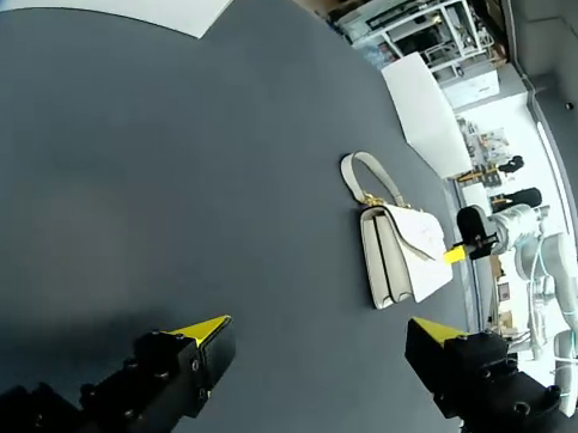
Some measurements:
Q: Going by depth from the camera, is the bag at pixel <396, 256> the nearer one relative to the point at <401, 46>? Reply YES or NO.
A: YES
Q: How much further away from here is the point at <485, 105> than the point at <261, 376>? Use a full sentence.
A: The point at <485, 105> is more remote from the camera than the point at <261, 376> by 3.58 meters.
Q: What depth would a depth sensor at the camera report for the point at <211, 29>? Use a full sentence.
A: The estimated depth of the point at <211, 29> from the camera is 0.24 meters.
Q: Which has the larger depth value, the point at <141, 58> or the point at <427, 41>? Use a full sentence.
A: Of the pair the point at <141, 58> and the point at <427, 41>, the one farther out is the point at <427, 41>.
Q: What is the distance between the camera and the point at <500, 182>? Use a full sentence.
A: The point at <500, 182> has a depth from the camera of 3.75 meters.
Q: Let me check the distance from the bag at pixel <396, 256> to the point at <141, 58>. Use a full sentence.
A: The Euclidean distance from the bag at pixel <396, 256> to the point at <141, 58> measures 0.36 meters.
